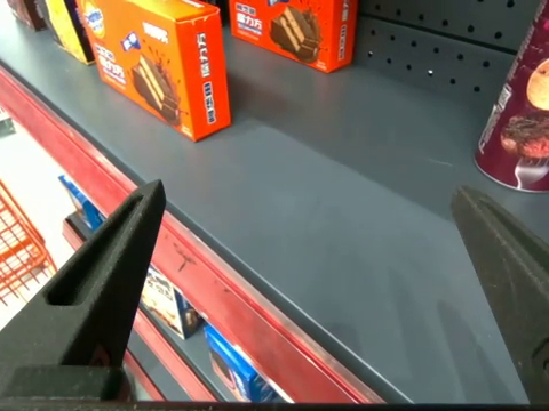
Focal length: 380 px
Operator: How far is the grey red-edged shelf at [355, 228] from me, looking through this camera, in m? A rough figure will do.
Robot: 0.25m
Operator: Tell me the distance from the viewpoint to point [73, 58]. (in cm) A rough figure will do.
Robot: 46cm
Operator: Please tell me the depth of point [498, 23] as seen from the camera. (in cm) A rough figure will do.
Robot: 34cm
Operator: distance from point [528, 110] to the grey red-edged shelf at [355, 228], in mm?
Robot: 140mm
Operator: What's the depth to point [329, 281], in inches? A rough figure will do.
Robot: 9in
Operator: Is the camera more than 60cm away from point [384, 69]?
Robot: No
